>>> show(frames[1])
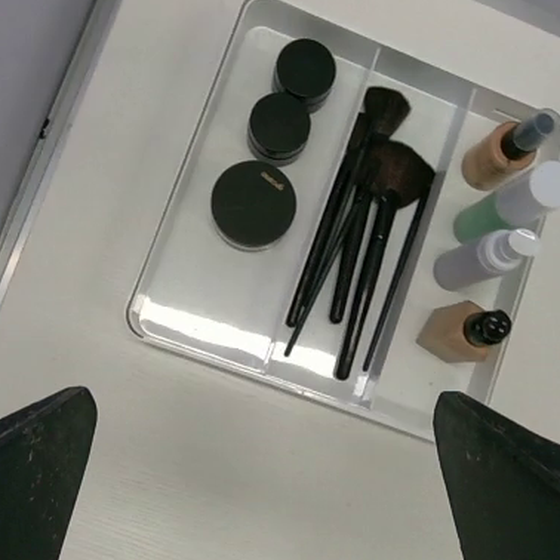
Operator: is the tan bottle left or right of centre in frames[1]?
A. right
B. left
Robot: A
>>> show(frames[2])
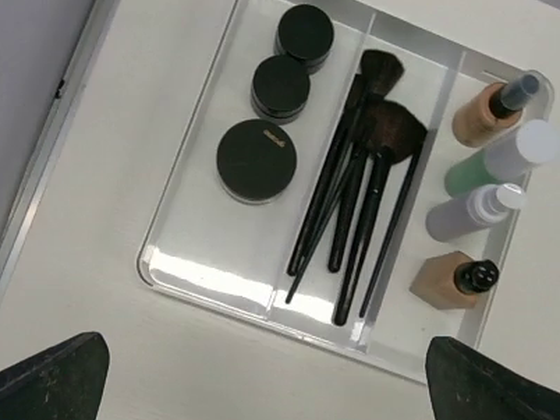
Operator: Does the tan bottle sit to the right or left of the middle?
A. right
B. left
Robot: A
